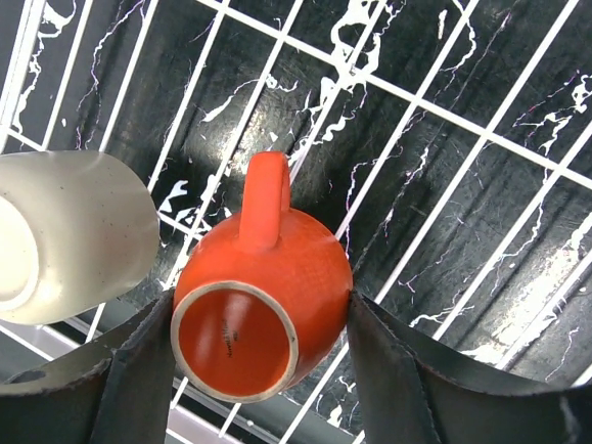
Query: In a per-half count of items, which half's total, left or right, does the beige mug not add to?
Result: right
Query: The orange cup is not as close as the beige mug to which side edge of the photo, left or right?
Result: left
